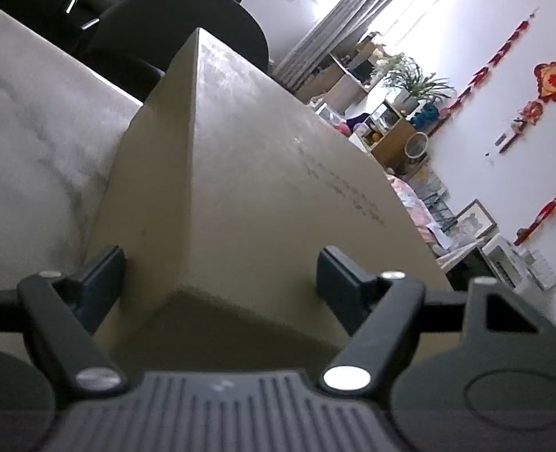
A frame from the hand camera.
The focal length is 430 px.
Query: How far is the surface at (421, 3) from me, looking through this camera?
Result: Around 418.6 centimeters.
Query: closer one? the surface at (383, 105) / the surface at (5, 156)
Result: It's the surface at (5, 156).
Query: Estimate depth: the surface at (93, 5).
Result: I'd estimate 87.1 centimeters.
